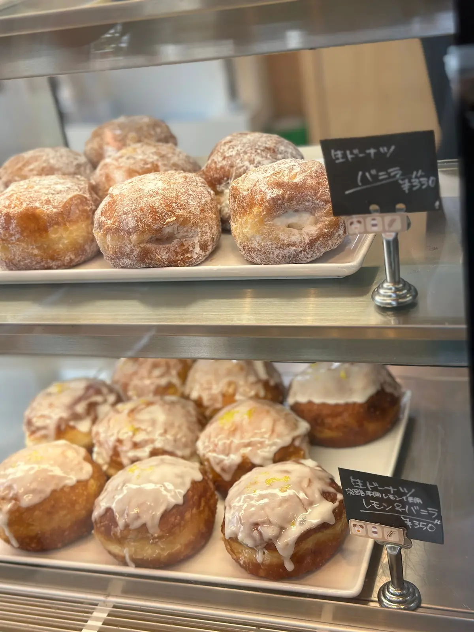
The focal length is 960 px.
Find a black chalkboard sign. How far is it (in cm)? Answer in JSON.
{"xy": [383, 173], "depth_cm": 67.0}
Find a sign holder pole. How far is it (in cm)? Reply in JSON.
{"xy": [393, 278], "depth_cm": 72.4}
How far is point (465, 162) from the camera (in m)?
0.579
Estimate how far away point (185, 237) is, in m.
0.810
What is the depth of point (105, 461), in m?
0.992
